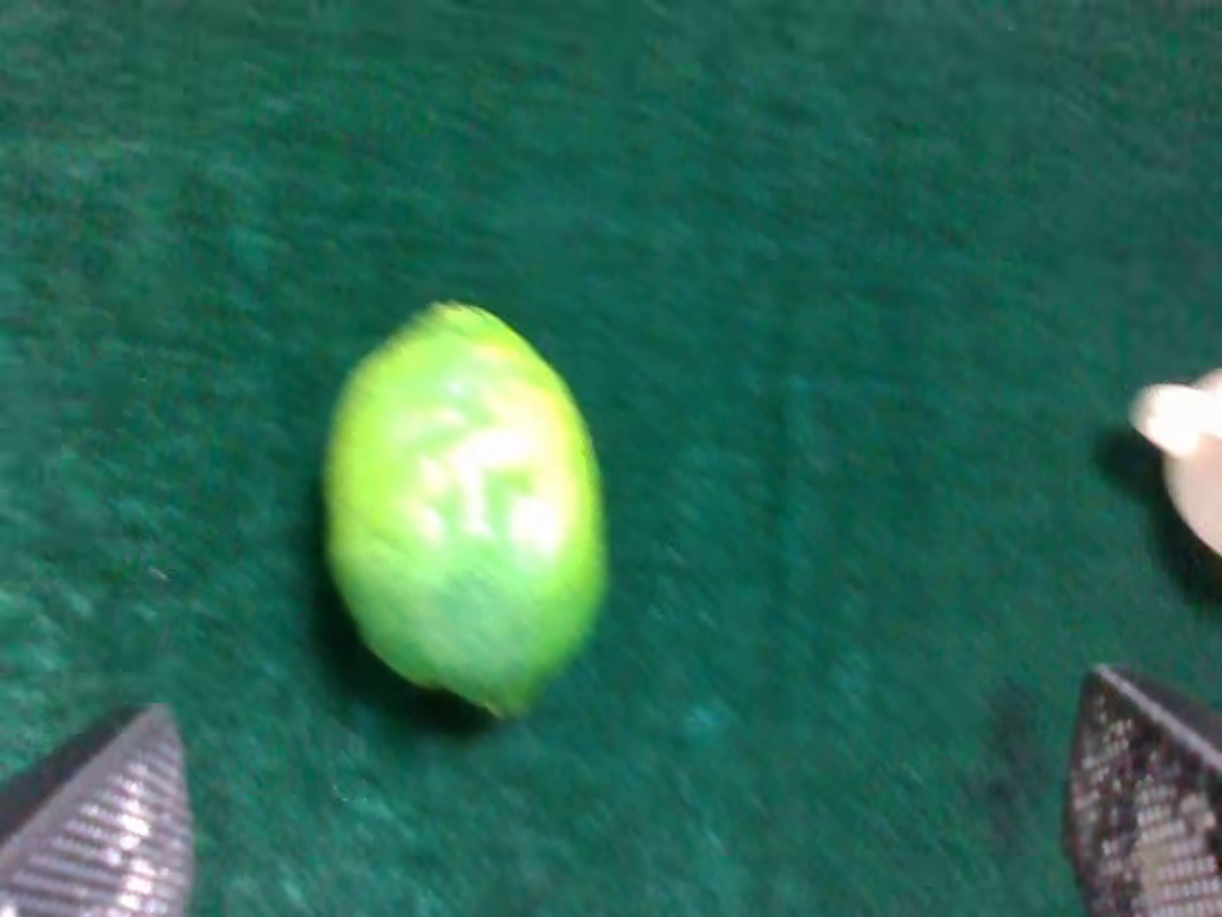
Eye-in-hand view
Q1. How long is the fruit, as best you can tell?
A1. 3.3 inches

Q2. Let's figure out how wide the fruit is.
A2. 2.3 inches

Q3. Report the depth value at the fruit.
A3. 9.0 inches

